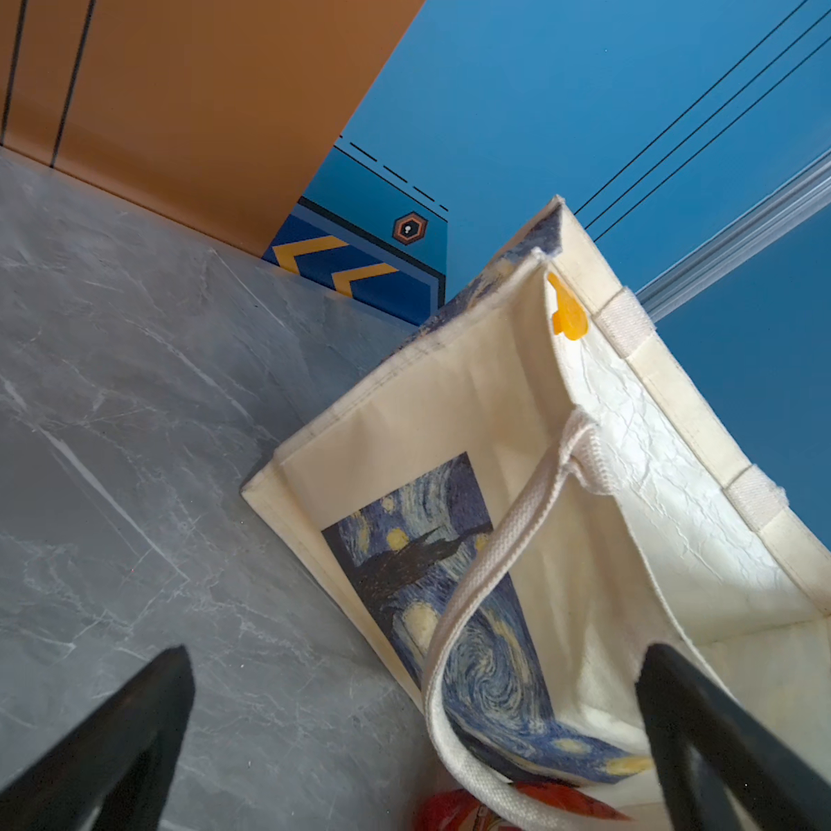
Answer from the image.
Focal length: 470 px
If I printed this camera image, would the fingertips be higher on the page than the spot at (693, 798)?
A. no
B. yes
B. yes
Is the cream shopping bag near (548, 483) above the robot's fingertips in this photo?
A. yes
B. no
A. yes
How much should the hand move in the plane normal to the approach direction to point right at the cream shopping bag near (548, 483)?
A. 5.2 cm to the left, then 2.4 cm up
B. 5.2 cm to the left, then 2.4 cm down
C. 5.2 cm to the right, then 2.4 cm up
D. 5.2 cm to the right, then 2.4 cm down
D. 5.2 cm to the right, then 2.4 cm down
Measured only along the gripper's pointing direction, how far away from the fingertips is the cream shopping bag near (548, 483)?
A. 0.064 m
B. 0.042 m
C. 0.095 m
C. 0.095 m
